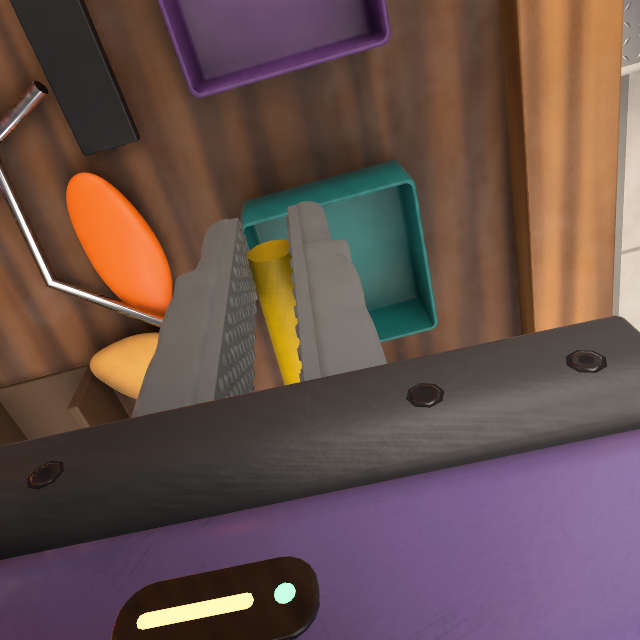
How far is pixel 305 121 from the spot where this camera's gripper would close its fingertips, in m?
0.225

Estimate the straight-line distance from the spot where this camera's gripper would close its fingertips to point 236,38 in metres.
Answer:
0.225

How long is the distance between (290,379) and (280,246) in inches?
1.90

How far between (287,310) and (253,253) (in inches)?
0.84

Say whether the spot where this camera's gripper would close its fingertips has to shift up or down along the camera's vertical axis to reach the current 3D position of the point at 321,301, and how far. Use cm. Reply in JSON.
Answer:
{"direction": "down", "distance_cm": 2.1}

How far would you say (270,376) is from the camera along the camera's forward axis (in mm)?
486

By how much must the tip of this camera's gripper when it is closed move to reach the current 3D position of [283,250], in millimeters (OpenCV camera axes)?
(5, 3, -10)

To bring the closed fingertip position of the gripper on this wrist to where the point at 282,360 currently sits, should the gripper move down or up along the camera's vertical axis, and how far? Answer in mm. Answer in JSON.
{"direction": "down", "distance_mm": 39}

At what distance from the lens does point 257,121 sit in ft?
1.231

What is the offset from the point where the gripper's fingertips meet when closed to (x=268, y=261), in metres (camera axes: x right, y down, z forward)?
(0.000, 0.007, -0.014)

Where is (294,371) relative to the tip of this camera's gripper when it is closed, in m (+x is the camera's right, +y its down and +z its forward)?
(0.007, 0.043, 0.008)

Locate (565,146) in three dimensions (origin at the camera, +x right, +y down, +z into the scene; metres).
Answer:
(0.167, -0.118, 0.372)

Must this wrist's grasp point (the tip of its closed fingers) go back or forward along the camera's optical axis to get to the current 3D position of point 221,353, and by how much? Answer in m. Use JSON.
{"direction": "back", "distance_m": 0.073}

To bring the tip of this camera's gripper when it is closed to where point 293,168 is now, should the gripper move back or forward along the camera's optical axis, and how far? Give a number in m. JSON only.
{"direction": "forward", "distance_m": 0.210}

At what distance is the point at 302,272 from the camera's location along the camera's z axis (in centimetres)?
13.3

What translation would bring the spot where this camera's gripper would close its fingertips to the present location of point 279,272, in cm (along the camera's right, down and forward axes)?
(0.4, 1.0, -1.2)

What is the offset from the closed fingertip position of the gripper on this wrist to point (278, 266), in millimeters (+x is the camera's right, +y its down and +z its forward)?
(3, 9, -13)

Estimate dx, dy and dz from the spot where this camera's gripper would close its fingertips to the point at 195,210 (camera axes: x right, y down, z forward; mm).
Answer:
(-76, -56, 220)

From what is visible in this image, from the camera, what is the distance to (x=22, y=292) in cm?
42.5
